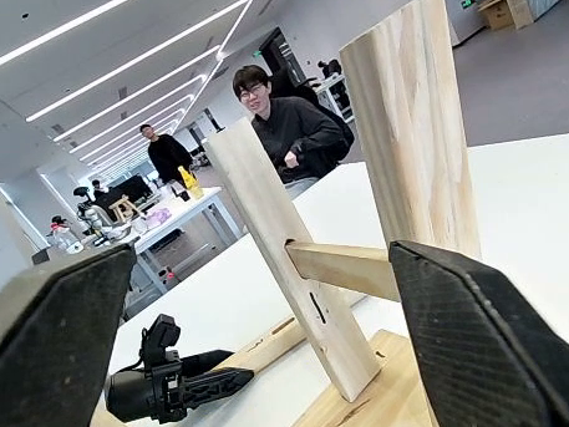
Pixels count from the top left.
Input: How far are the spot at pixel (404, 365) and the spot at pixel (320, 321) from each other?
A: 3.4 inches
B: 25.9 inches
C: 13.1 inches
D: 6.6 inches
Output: A: 3.4 inches
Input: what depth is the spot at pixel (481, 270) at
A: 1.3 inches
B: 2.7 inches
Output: B: 2.7 inches
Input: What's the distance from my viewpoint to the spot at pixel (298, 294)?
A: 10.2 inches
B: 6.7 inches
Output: A: 10.2 inches
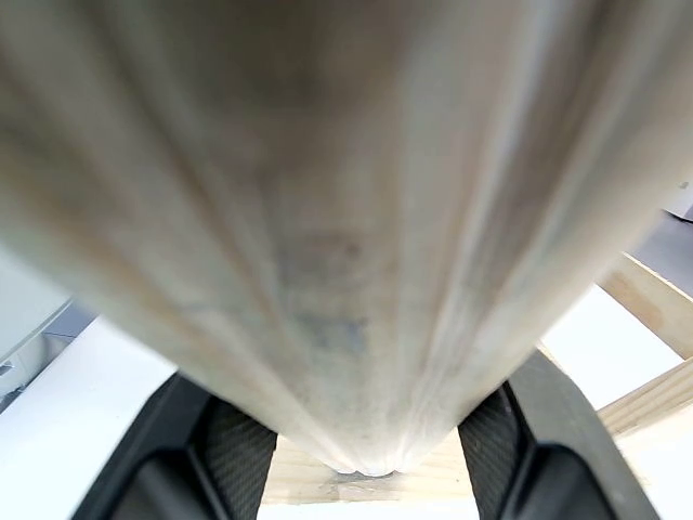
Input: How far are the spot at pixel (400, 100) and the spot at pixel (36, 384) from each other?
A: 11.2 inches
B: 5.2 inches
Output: A: 11.2 inches
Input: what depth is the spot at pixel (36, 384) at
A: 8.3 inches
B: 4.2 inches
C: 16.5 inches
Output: A: 8.3 inches
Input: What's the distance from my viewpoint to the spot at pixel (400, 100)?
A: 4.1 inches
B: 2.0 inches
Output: B: 2.0 inches
